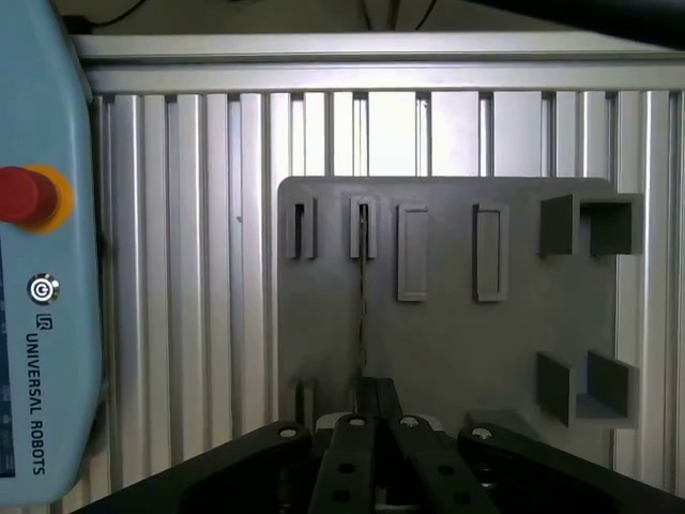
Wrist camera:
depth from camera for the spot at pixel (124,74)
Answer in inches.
10.5 in

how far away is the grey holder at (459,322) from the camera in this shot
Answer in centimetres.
25.9 cm

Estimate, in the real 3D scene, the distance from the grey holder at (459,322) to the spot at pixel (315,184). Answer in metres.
0.123 m

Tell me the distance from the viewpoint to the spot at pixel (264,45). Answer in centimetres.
26.3 cm

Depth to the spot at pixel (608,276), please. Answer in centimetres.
26.0 cm

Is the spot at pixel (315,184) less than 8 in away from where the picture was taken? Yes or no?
no

